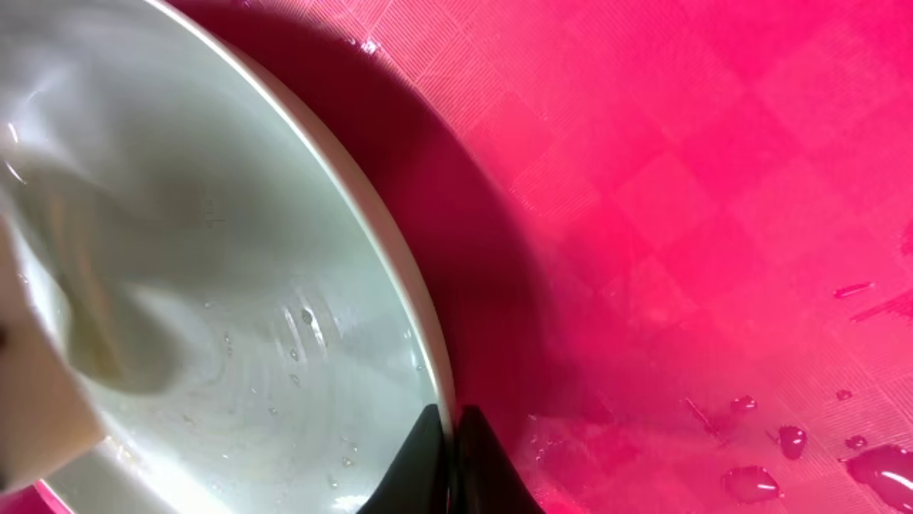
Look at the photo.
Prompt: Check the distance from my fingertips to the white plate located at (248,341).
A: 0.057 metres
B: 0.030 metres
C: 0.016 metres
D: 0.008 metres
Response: A: 0.057 metres

